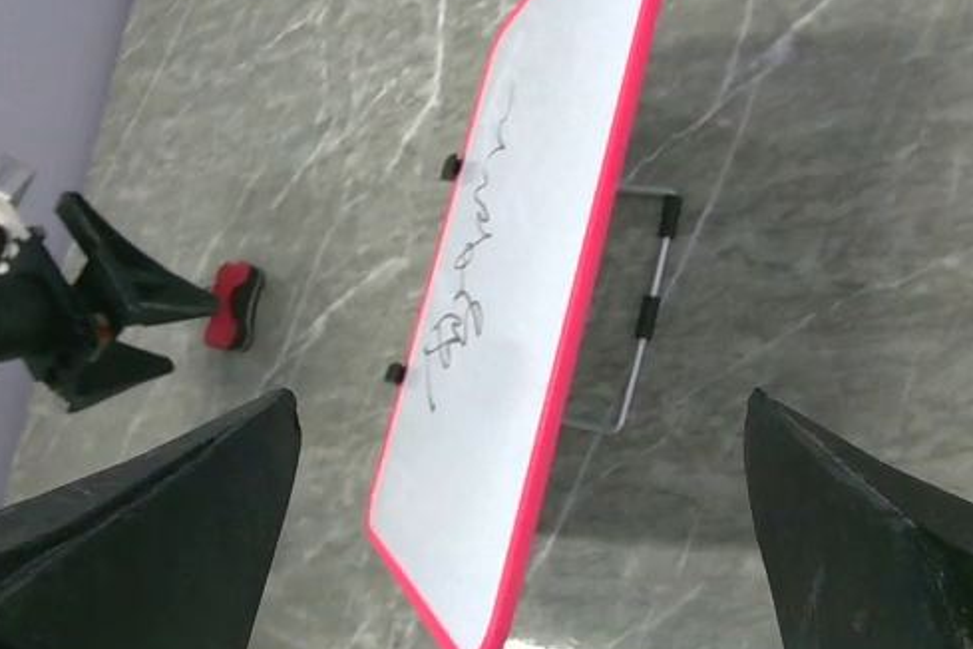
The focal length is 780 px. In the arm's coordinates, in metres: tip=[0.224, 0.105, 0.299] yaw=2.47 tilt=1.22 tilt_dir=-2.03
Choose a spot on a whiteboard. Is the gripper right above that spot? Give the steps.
Whiteboard: at (470, 446)
Where the gripper would land: (833, 494)
Error right in the image: about -0.115 m
Error up in the image: about 0.015 m
Image right, in the arm's axes = (cos(yaw), sin(yaw)) = (cos(2.47), sin(2.47)) = (-0.783, 0.622)
Image up, in the arm's axes = (-sin(yaw), cos(yaw)) = (-0.622, -0.783)
Move = error right * image right + error up * image up = -0.115 * (-0.783, 0.622) + 0.015 * (-0.622, -0.783) = (0.081, -0.083) m
Target = tip + move = (0.224, 0.105) + (0.081, -0.083) = (0.305, 0.022) m
Distance to move = sqrt(0.081^2 + (-0.083)^2) = 0.116 m
Lined up (within 0.02 m)? 0.116 >= 0.02, so no
